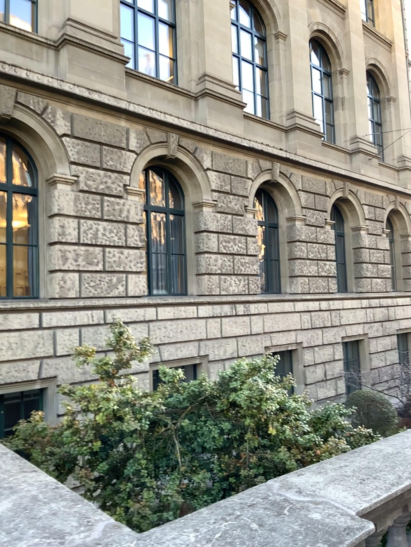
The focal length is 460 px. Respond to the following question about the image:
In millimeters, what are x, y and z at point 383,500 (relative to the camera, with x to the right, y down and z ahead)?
(574, 749, 1469)

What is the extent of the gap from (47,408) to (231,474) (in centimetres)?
149

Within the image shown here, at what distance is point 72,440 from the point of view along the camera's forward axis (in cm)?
276

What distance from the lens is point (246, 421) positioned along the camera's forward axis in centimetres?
278

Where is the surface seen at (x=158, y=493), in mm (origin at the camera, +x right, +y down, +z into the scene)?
(-260, 1274, 2570)

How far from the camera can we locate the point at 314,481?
1551 mm

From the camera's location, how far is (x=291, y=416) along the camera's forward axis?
2889mm

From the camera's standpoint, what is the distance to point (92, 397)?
2.59 m

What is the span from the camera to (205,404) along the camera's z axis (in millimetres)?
3111

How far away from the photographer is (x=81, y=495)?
2711 mm

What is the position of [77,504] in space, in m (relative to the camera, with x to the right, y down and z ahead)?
(-0.39, 0.73, 1.40)

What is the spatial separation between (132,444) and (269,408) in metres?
0.85

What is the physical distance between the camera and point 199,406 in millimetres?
3076

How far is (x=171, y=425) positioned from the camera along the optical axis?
288 cm
